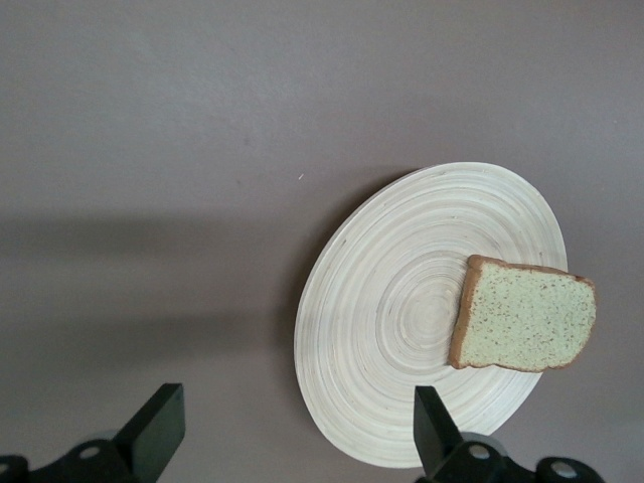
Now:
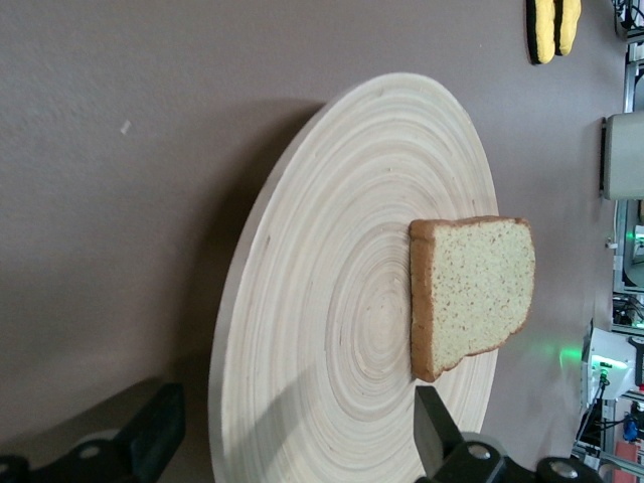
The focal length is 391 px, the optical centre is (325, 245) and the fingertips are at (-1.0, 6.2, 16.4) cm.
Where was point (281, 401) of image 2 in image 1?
[338, 322]
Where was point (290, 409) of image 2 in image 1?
[343, 329]
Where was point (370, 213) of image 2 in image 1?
[432, 242]
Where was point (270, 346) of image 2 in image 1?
[337, 292]
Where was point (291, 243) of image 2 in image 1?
[362, 246]
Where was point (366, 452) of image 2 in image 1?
[391, 387]
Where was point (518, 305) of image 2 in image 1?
[564, 347]
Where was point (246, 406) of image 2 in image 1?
[316, 311]
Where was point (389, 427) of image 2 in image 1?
[415, 383]
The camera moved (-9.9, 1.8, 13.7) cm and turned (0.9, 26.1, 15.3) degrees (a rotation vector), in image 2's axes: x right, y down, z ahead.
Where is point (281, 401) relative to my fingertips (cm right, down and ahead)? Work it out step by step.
Match in image 1: (338, 322)
Lens distortion: small
With the camera's turn undone = (338, 322) rotated by (-0.9, -26.1, -15.3) degrees = (175, 354)
Shift in x = 175 - 281 = -106 px
Pixels from centre = 175 - 325 = -150 px
Depth = (focal length * move right - pixels from centre * move ahead) / shift = (391 * (-9.9) - (-150) * 13.7) / (-106) = (-3870.9 - (-2055)) / (-106) = -1815.9 / (-106) = 17.1 cm
Right of the camera = (x - centre x) * depth / focal length = (281 - 325) * 17.1 / 391 = -1.9 cm
Down from the camera = (y - centre y) * depth / focal length = (401 - 245) * 17.1 / 391 = 6.8 cm
From the fingertips = (right, down, depth) - fingertips = (-1.9, 6.8, 17.1) - (-1.0, 6.2, 16.4) = (-0.9, 0.6, 0.7) cm
Between the fingers? maybe
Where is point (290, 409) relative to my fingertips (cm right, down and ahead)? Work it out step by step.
Match in image 1: (343, 329)
Lens distortion: small
With the camera's turn undone = (343, 329) rotated by (-0.9, -26.1, -15.3) degrees = (183, 359)
Shift in x = 183 - 290 = -107 px
Pixels from centre = 183 - 325 = -142 px
Depth = (focal length * move right - pixels from centre * move ahead) / shift = (391 * (-9.9) - (-142) * 13.7) / (-107) = (-3870.9 - (-1945.4)) / (-107) = -1925.5 / (-107) = 18.0 cm
Right of the camera = (x - centre x) * depth / focal length = (290 - 325) * 18.0 / 391 = -1.6 cm
Down from the camera = (y - centre y) * depth / focal length = (409 - 245) * 18.0 / 391 = 7.5 cm
From the fingertips = (right, down, depth) - fingertips = (-1.6, 7.5, 18.0) - (-1.0, 6.2, 16.4) = (-0.6, 1.3, 1.6) cm
Between the fingers? maybe
